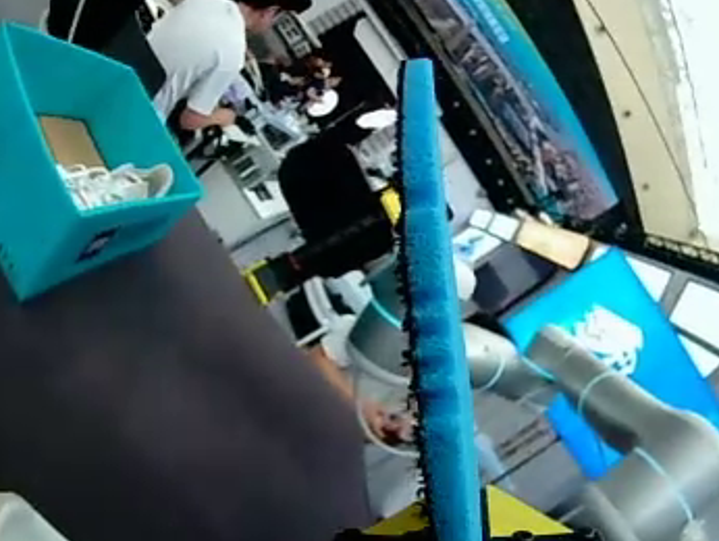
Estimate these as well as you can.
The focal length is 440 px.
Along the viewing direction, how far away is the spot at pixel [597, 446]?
around 4.7 ft
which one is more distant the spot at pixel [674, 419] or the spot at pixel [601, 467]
the spot at pixel [601, 467]
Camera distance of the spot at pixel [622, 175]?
around 17.6 ft
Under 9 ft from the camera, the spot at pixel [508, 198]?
nope
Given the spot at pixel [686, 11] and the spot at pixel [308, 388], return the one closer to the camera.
the spot at pixel [308, 388]
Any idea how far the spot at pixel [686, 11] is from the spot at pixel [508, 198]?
around 13.6 ft
